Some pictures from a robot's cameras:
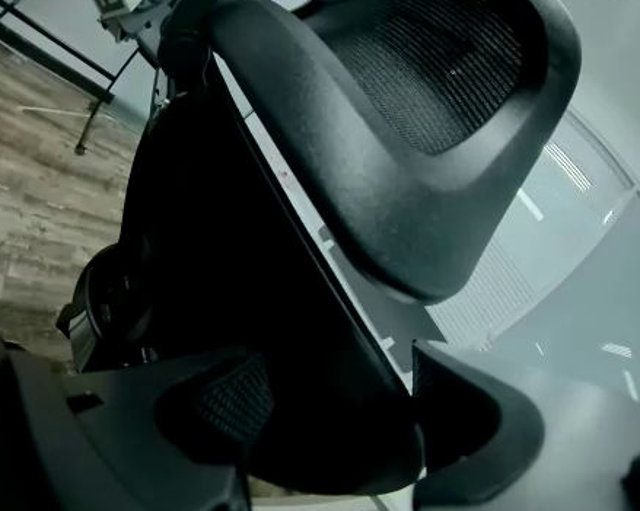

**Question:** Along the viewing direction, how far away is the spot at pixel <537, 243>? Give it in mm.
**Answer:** 755

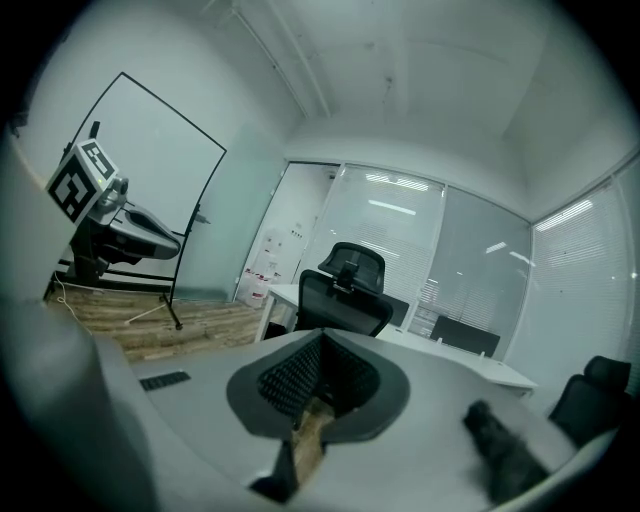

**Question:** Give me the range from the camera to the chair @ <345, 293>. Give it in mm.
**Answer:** 738

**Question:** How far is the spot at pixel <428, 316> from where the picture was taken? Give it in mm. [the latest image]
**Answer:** 1261

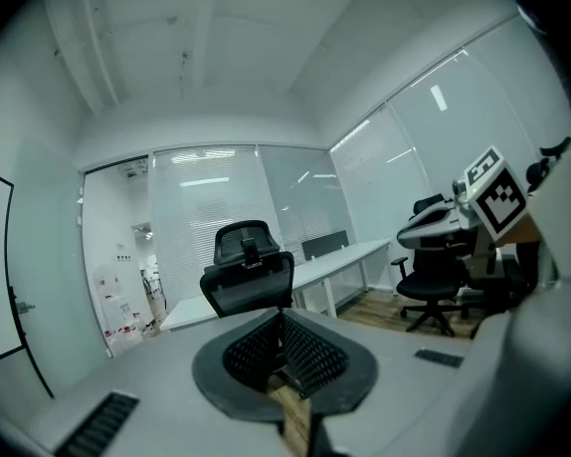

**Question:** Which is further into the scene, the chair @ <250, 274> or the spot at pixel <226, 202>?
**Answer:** spot at pixel <226, 202>

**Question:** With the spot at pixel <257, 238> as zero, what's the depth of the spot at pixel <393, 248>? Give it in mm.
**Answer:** 1033

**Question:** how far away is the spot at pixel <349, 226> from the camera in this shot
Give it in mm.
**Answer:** 2362

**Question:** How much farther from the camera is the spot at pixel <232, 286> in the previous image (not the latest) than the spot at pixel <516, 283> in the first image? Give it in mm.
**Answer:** 1414

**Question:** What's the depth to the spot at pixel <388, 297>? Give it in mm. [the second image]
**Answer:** 1419

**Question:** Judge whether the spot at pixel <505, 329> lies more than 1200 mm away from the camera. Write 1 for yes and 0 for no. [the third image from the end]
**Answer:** 0

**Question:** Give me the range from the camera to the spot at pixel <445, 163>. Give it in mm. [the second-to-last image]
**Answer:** 1432

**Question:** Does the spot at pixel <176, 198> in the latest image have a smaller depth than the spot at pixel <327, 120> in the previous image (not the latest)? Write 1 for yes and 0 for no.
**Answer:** 1

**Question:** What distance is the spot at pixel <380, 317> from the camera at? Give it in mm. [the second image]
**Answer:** 689

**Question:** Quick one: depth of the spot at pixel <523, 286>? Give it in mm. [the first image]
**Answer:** 770

